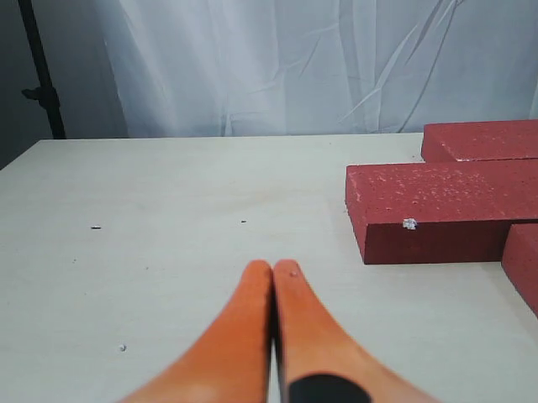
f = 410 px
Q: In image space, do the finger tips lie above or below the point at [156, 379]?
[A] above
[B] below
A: A
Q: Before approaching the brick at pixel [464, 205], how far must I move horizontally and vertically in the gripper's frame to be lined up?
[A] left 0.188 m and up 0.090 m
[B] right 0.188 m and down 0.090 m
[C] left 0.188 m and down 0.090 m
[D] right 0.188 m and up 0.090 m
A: B
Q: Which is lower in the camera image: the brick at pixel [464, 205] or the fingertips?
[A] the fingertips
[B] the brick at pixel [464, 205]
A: A
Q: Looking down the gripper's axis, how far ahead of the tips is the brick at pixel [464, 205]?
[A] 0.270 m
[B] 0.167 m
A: A
